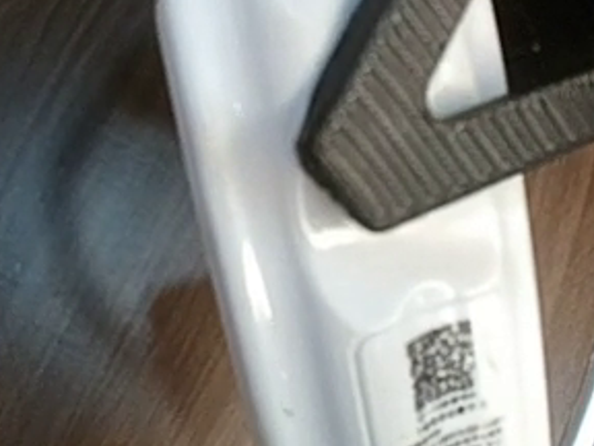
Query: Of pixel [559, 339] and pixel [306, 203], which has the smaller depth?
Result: pixel [306, 203]
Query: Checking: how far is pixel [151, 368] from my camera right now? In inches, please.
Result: 9.2
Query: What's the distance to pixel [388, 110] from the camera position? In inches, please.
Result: 3.1
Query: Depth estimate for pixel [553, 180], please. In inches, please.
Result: 11.6
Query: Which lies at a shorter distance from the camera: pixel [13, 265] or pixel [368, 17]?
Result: pixel [368, 17]
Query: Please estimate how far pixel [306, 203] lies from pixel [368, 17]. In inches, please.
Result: 0.9
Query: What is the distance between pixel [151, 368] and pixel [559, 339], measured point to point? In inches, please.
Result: 6.6
